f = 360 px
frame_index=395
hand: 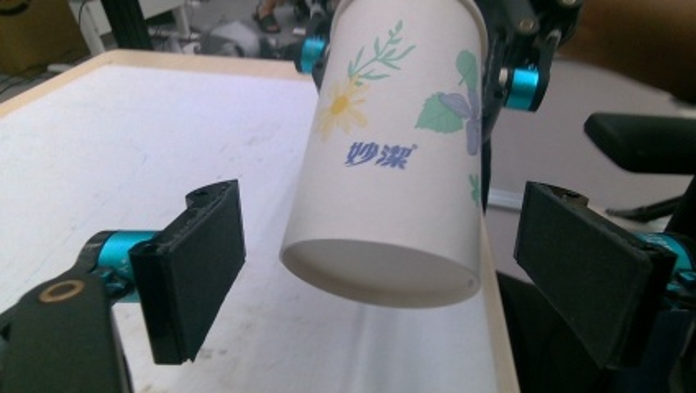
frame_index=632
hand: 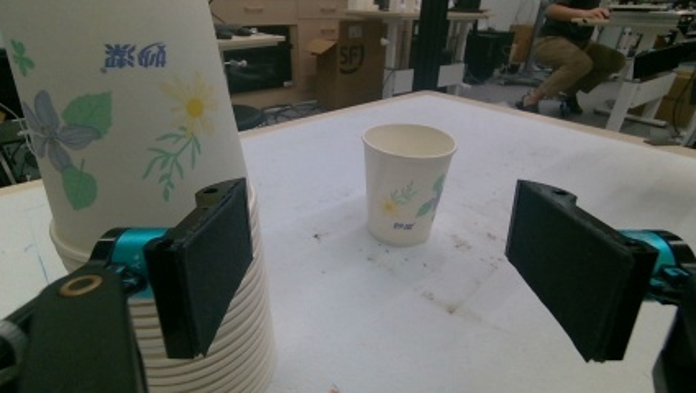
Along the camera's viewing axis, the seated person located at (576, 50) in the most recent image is 98.5 inches out.
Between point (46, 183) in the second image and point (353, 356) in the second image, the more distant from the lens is point (353, 356) in the second image.
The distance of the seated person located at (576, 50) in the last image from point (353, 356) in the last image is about 119.5 inches.
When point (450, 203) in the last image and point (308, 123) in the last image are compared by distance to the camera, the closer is point (450, 203) in the last image.
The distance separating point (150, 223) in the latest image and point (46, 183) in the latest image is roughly 1.3 inches.
